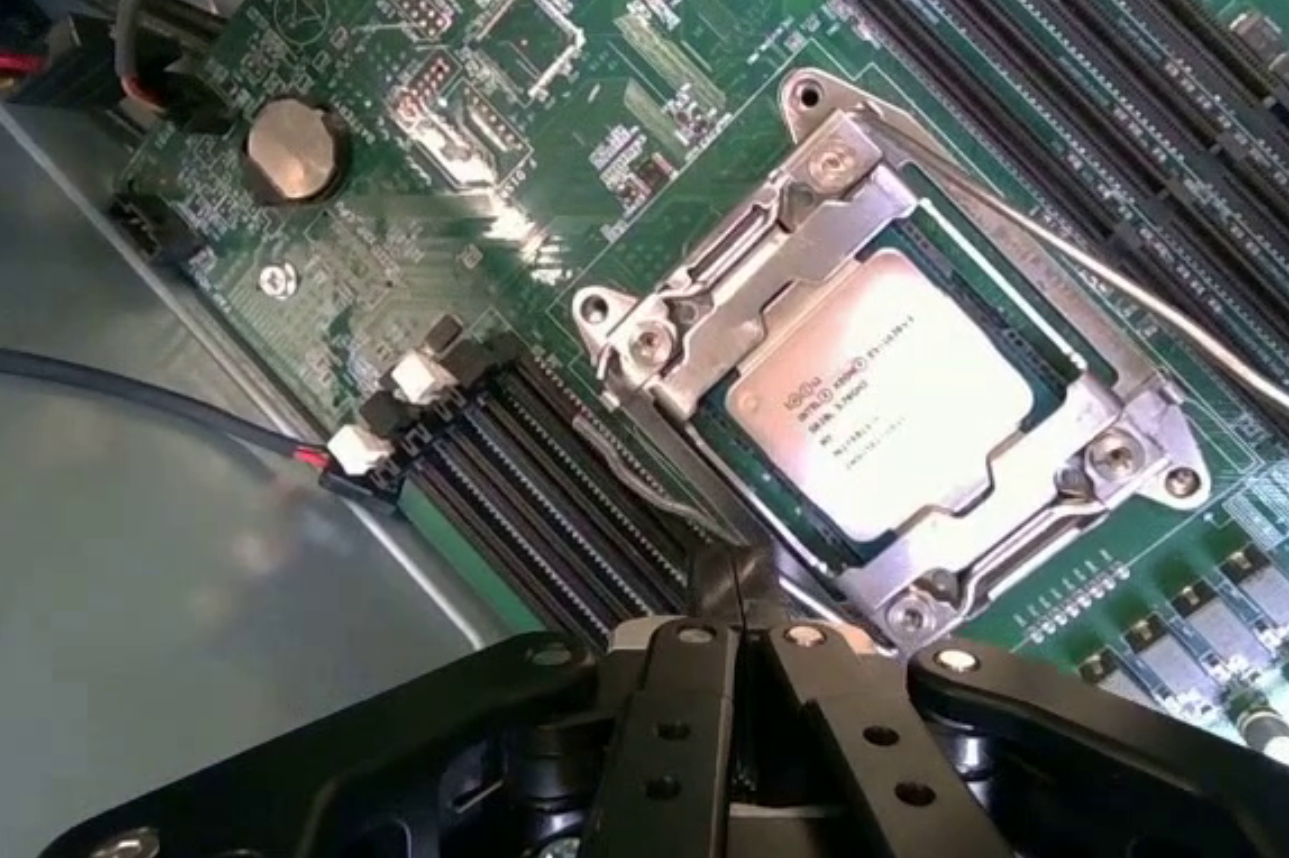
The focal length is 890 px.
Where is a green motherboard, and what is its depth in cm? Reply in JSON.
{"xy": [506, 52], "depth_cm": 16.9}
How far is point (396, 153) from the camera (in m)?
0.177
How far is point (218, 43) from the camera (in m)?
0.183
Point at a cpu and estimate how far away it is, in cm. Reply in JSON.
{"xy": [908, 403], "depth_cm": 15.5}
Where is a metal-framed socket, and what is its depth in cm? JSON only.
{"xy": [665, 338], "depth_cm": 16.4}
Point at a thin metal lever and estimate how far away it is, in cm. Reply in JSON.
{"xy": [1202, 347], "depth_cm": 14.5}
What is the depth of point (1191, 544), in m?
0.154
